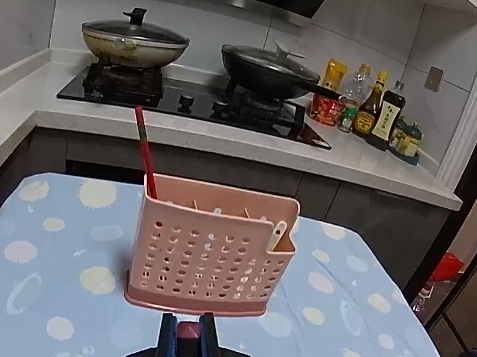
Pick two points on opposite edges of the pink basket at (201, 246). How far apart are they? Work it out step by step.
True size ≈ 17.8 cm
Edge pixels: (136, 237), (287, 265)
Size in pixels = sqrt((287 - 136)^2 + (265 - 237)^2) = 154 px
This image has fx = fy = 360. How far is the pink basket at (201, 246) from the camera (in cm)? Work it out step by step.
Depth = focal length * true size / size in pixels = 360 * 17.8 / 154 = 41.6 cm
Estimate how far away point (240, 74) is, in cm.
100.4
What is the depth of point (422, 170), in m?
1.14
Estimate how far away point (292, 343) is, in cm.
42.9
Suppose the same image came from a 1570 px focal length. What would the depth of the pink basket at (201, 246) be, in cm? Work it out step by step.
Depth = focal length * true size / size in pixels = 1570 * 17.8 / 154 = 181.5 cm
